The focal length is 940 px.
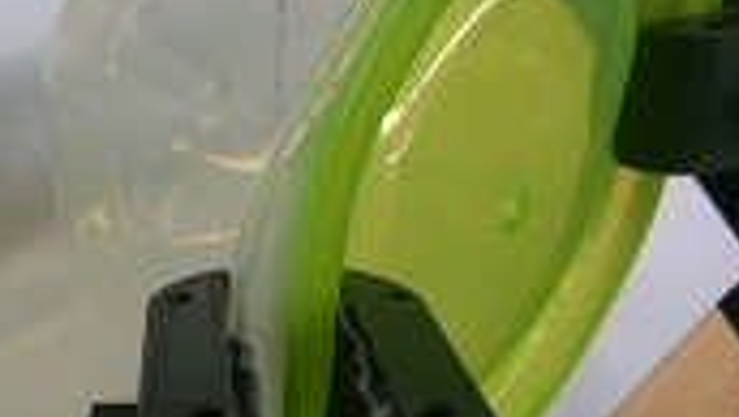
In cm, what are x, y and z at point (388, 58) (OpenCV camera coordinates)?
(0.1, -1.4, 9.4)

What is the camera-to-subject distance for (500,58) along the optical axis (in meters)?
0.15

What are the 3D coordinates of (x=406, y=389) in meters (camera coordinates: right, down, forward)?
(0.003, 0.016, 0.082)

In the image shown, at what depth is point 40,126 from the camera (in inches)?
9.89

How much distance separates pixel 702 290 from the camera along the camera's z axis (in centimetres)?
44.3

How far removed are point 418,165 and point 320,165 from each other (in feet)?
0.20

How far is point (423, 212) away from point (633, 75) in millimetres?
38

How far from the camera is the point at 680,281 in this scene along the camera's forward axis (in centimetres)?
43.4

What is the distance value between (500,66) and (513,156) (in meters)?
0.02

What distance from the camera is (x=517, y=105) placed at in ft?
0.53

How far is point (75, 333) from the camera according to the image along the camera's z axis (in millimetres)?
226

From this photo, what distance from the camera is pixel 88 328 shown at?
0.23 metres

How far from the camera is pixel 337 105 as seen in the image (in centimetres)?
9.4

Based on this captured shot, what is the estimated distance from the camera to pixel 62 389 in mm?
215

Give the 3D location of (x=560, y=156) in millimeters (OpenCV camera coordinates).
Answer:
(32, -8, 172)

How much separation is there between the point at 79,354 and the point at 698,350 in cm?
32.1

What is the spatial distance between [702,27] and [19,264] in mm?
161
